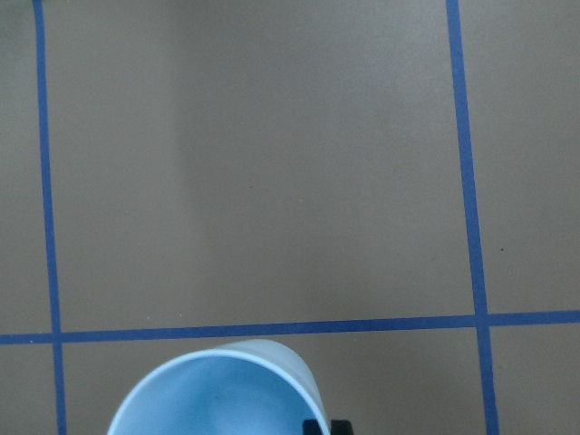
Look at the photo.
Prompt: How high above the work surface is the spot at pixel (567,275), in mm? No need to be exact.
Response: Its height is 0 millimeters.

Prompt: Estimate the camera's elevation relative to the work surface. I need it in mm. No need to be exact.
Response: It's 368 millimeters up.

